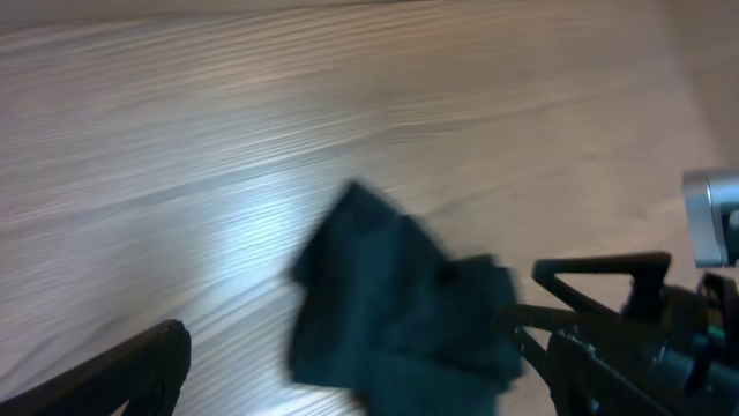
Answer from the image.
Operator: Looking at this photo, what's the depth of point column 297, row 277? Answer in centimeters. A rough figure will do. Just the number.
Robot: 36
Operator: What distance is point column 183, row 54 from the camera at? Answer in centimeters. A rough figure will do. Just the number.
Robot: 35
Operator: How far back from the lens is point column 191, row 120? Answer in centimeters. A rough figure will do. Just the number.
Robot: 35
